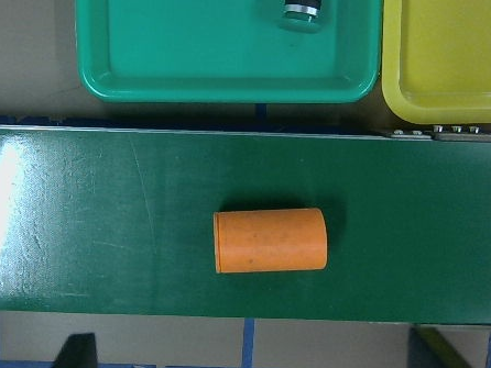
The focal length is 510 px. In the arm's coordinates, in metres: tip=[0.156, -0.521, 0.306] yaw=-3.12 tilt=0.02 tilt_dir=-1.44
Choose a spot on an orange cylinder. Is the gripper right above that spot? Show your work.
Orange cylinder: pixel (266, 240)
Spot straight below the gripper: (228, 203)
Error right in the image ~ 0.028 m
Error up in the image ~ -0.023 m
Image right, in the arm's axes = (cos(yaw), sin(yaw)) = (cos(-3.12), sin(-3.12)) = (-1.000, -0.022)
Image up, in the arm's axes = (-sin(yaw), cos(yaw)) = (0.022, -1.000)
Move = error right * image right + error up * image up = 0.028 * (-1.000, -0.022) + (-0.023) * (0.022, -1.000) = (-0.029, 0.022) m
Target = tip + move = (0.156, -0.521) + (-0.029, 0.022) = (0.127, -0.499) m
Distance to move = sqrt((-0.029)**2 + 0.022**2) = 0.036 m
Lined up (within 0.02 m)? 0.036 >= 0.02, so no
